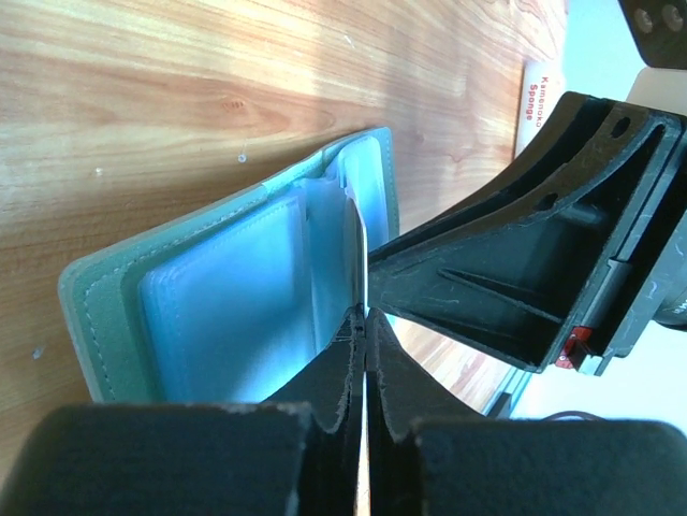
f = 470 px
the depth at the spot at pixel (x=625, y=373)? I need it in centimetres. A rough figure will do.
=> 64 centimetres
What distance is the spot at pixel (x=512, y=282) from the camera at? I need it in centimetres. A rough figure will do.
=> 17 centimetres
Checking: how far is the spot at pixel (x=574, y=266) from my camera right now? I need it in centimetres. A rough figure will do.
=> 16 centimetres
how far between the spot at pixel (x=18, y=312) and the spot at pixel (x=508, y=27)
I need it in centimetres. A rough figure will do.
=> 38 centimetres
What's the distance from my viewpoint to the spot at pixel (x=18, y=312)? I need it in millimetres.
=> 101 millimetres
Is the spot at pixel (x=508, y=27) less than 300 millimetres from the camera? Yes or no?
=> No
